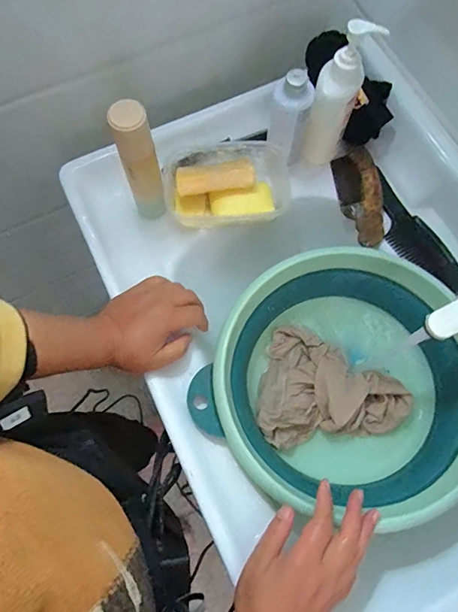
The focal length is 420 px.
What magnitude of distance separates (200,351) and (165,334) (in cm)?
6.4

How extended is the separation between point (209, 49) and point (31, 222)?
420 millimetres

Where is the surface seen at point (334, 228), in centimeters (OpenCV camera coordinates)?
(15.2, -11.2, 61.2)

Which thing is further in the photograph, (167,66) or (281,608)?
(167,66)

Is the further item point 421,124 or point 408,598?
point 421,124

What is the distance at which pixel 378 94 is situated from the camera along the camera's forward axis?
22.46 inches

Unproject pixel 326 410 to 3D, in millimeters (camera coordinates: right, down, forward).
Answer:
(123, 132, 538)

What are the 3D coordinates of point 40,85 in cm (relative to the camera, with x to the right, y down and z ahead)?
(-24.1, -28.2, 54.4)

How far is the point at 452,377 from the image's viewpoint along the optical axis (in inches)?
20.54

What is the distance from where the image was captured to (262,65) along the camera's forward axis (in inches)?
26.33

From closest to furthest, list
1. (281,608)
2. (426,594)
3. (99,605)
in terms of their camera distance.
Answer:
(99,605) < (281,608) < (426,594)

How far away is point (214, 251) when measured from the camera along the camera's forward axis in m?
0.582

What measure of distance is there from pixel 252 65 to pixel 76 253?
49.9 centimetres

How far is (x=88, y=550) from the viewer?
284 millimetres

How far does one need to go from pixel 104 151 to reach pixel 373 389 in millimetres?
469

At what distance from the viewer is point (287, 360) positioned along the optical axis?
1.895 ft

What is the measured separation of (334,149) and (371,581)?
52.9 cm

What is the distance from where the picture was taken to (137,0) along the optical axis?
1.741ft

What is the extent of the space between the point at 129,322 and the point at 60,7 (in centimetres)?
37.6

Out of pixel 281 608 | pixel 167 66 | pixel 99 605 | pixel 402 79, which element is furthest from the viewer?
pixel 167 66

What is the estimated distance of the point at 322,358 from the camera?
55.9cm

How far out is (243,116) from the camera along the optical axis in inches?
22.84

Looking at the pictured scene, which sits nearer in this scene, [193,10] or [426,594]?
[426,594]
